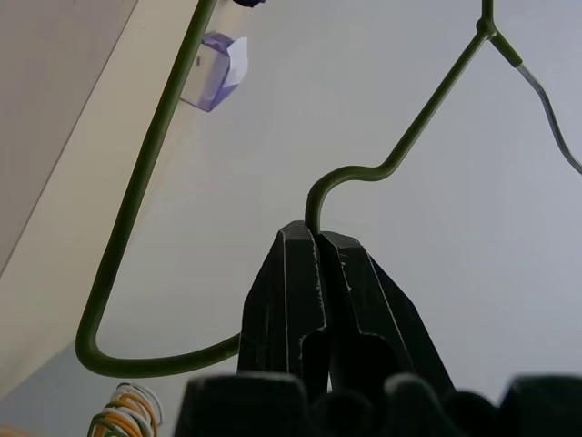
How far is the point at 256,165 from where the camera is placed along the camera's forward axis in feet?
2.270

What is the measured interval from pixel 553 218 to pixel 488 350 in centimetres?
28.4

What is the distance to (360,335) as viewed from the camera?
61mm

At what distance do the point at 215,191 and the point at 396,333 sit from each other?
0.644 metres

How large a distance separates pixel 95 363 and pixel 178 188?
614 millimetres

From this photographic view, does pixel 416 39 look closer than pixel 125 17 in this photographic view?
No

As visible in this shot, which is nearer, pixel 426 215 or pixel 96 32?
pixel 96 32

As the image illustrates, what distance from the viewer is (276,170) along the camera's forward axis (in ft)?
2.288

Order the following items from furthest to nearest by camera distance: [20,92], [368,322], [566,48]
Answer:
[566,48] > [20,92] > [368,322]

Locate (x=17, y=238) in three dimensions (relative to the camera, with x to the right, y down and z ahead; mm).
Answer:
(-249, 18, 328)

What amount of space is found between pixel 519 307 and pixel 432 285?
0.613 ft

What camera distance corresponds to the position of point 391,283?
0.070 metres

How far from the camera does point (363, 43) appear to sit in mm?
720

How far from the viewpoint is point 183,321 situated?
26.46 inches

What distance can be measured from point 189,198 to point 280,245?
0.625 metres

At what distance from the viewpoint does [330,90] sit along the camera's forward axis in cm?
71.0

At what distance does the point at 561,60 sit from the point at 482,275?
419mm

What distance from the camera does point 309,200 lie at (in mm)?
101

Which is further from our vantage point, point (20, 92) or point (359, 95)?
point (359, 95)

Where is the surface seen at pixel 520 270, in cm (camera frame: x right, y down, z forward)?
(44.7, 10.0, 68.9)

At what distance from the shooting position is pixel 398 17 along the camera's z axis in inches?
28.79

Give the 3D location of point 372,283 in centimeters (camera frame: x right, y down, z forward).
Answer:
(1.6, 1.2, 6.9)

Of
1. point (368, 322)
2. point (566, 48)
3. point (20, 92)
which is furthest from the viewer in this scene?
point (566, 48)
